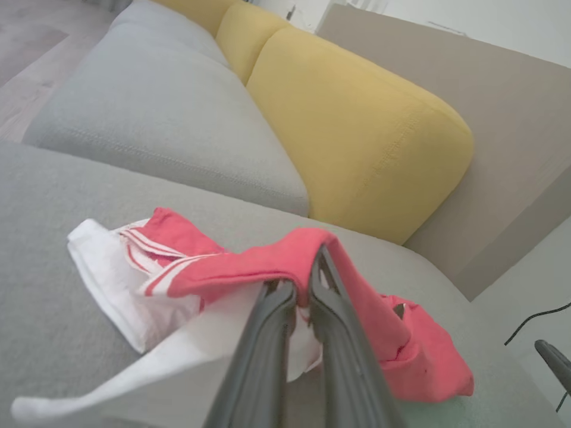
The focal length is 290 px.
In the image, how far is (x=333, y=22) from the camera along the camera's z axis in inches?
61.86

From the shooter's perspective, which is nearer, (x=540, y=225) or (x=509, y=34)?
(x=540, y=225)

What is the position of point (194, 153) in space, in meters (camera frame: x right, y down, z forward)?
(-0.176, -0.117, 0.580)

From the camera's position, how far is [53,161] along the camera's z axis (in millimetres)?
340

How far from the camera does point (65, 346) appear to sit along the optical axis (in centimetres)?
18.9

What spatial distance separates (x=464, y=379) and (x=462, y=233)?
54.7 cm

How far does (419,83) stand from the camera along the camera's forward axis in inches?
38.83

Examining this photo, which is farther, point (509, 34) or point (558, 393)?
point (509, 34)

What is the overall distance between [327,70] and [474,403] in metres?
0.909

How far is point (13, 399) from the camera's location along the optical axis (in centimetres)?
15.7

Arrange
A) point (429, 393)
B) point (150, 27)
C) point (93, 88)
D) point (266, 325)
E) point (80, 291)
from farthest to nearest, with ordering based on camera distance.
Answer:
point (150, 27), point (93, 88), point (429, 393), point (80, 291), point (266, 325)

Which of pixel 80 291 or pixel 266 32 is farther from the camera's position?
pixel 266 32

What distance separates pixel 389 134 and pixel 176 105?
0.483 m

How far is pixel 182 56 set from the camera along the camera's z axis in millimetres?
1094

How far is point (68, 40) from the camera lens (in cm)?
174.7

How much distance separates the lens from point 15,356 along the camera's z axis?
17.2 cm

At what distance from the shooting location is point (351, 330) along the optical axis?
67 mm

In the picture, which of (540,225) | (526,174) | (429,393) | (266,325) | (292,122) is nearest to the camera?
(266,325)

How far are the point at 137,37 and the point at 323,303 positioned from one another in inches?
49.33

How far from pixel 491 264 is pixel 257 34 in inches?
59.10

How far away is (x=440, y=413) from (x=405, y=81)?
2.376 ft

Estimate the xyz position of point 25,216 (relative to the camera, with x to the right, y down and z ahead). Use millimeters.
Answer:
(-225, 2, 254)

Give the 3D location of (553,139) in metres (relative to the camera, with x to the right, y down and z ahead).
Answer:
(0.613, -0.173, 0.621)
